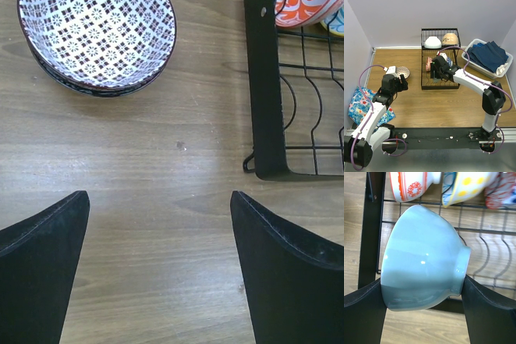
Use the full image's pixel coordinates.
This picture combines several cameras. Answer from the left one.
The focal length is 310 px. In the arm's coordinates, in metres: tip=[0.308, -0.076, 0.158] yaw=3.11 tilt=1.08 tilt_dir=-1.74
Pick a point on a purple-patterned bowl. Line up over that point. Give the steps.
Purple-patterned bowl: at (97, 28)
Spot straight below the gripper: (126, 208)
Error right in the image ≈ -0.034 m
Error up in the image ≈ 0.160 m
Image right, in the arm's axes = (cos(yaw), sin(yaw)) = (cos(3.11), sin(3.11)) = (-1.000, 0.032)
Image up, in the arm's axes = (-sin(yaw), cos(yaw)) = (-0.032, -1.000)
Move = error right × image right + error up × image up = -0.034 × (-1.000, 0.032) + 0.160 × (-0.032, -1.000) = (0.029, -0.161) m
Target = tip + move = (0.308, -0.076) + (0.029, -0.161) = (0.337, -0.237) m
Length of the move = √(0.029² + (-0.161)²) = 0.164 m
Lined up to begin with (within 0.02 m)? 0.164 ≥ 0.02, so no
